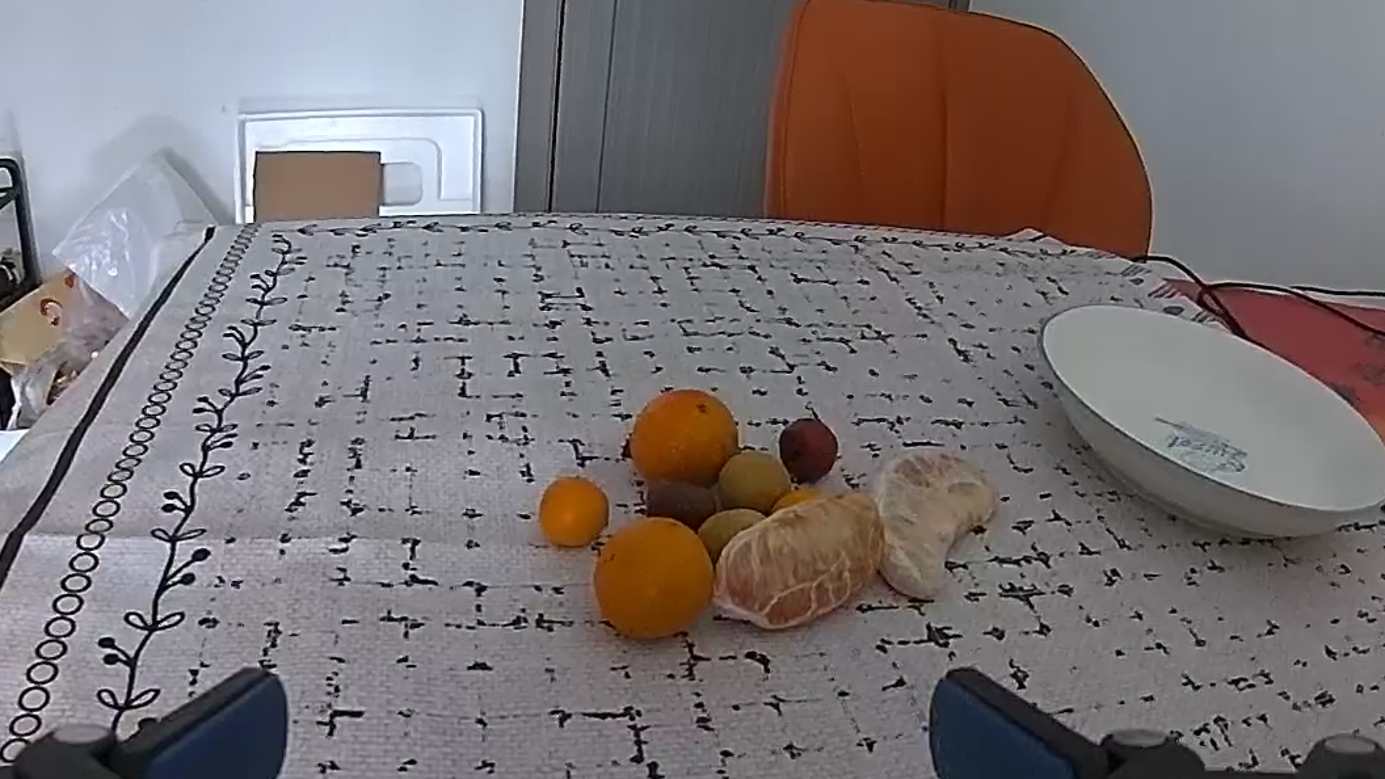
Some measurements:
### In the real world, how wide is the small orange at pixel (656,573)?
0.037 m

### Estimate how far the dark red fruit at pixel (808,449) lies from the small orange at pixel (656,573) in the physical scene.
0.119 m

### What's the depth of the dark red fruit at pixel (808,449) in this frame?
0.392 m

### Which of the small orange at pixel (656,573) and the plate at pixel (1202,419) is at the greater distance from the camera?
the plate

